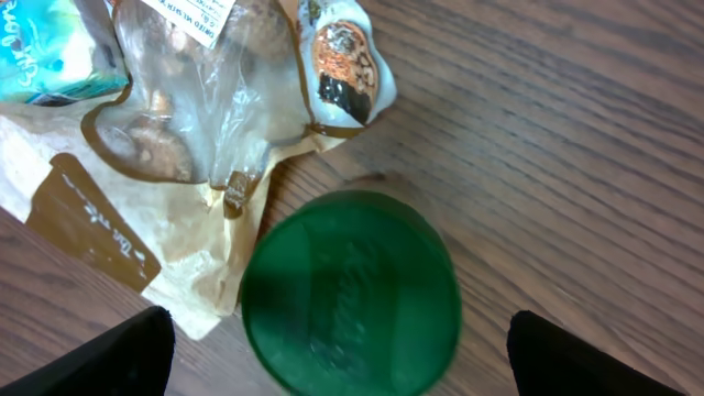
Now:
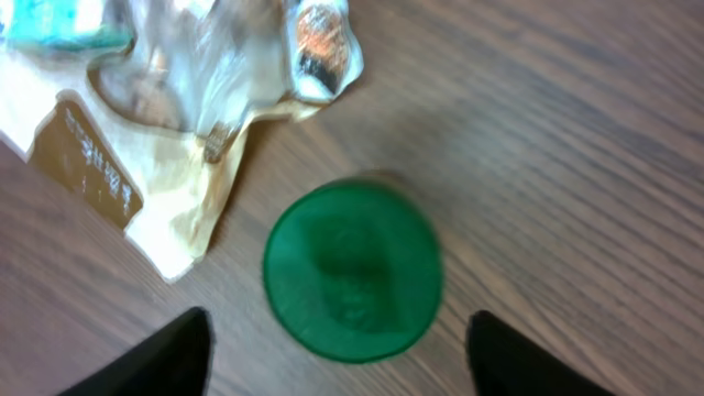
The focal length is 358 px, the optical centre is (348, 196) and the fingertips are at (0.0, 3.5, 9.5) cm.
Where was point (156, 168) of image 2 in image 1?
[171, 229]
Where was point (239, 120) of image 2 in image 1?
[259, 165]
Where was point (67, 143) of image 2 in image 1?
[68, 210]
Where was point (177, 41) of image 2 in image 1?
[179, 81]
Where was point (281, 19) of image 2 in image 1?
[295, 44]
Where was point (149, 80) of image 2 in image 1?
[151, 129]
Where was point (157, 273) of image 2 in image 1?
[182, 336]
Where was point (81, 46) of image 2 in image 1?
[72, 100]
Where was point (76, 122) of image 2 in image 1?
[75, 187]
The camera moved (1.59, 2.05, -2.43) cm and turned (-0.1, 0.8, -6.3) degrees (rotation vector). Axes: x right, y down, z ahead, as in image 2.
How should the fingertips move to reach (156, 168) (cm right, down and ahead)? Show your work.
Same point in image 1: (171, 229)
Lens distortion: small
With the camera's turn undone = (171, 229) rotated by (0.1, -0.8, 6.3) degrees = (162, 209)
Parallax in y = 209 − 168 = 41 px
Pixels from centre = 209 − 196 = 13 px
Depth = (focal length × move down − pixels from centre × move ahead) ÷ parallax = (358 × 2.05 − 13 × (-2.43)) ÷ 41 = (733.9 − (-31.59)) ÷ 41 = 765.49 ÷ 41 = 18.7 cm
Right of the camera = (x − centre x) × depth ÷ focal length = (156 − 348) × 18.7 ÷ 358 = -10.0 cm
Down from the camera = (y − centre y) × depth ÷ focal length = (168 − 196) × 18.7 ÷ 358 = -1.5 cm
From the fingertips = (right, down, depth) − fingertips = (-10.0, -1.5, 18.7) − (0.0, 3.5, 9.5) = (-10.0, -5.0, 9.2) cm
Would closing now pinch that exact spot? no
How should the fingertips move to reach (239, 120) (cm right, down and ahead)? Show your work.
Same point in image 1: (259, 165)
Lens distortion: small
With the camera's turn undone = (259, 165) rotated by (0.1, -0.8, 6.3) degrees = (258, 154)
Parallax in y = 154 − 120 = 34 px
Pixels from centre = 154 − 196 = -42 px
Depth = (focal length × move down − pixels from centre × move ahead) ÷ parallax = (358 × 2.05 − (-42) × (-2.43)) ÷ 34 = (733.9 − 102.06) ÷ 34 = 631.84 ÷ 34 = 18.6 cm
Right of the camera = (x − centre x) × depth ÷ focal length = (239 − 348) × 18.6 ÷ 358 = -5.7 cm
Down from the camera = (y − centre y) × depth ÷ focal length = (120 − 196) × 18.6 ÷ 358 = -3.9 cm
From the fingertips = (right, down, depth) − fingertips = (-5.7, -3.9, 18.6) − (0.0, 3.5, 9.5) = (-5.7, -7.4, 9.1) cm
Would closing now pinch that exact spot? no
